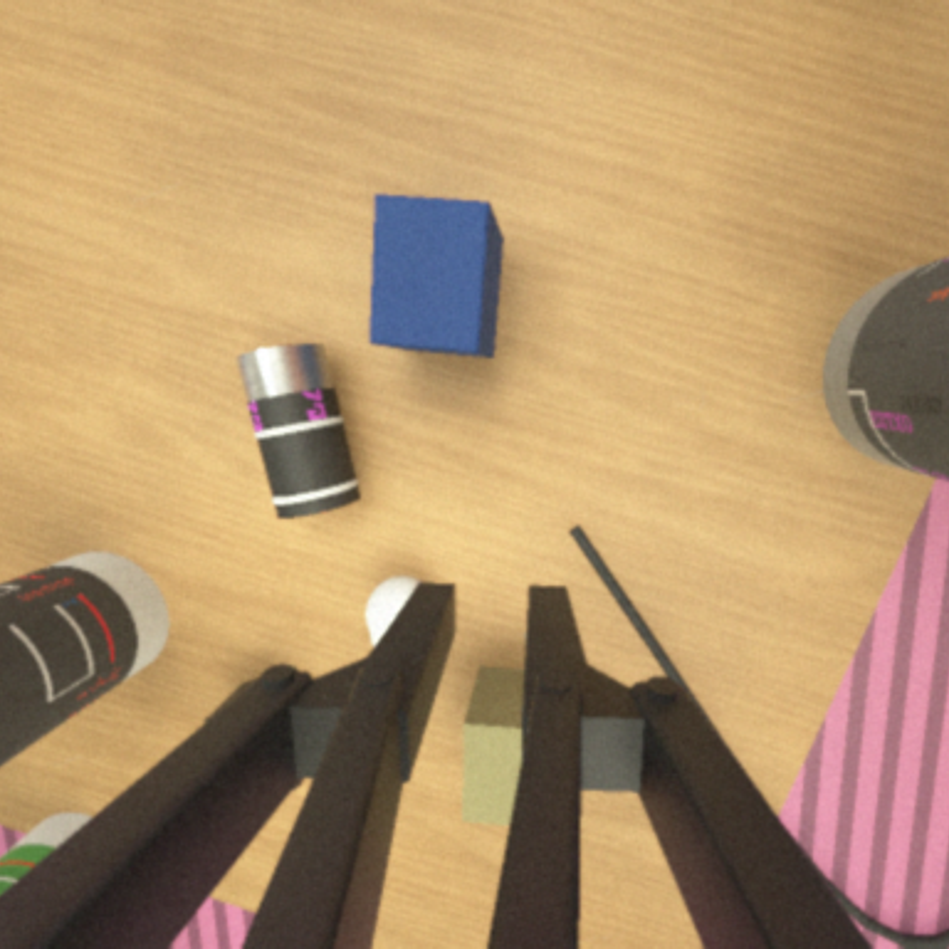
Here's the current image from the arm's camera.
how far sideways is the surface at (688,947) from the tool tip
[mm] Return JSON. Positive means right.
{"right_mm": 69}
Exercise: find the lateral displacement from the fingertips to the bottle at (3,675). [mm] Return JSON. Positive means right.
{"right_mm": -130}
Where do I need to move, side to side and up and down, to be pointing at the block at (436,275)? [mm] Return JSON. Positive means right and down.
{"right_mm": -16, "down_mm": -75}
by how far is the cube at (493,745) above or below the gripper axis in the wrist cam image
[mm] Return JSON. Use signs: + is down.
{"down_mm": 58}
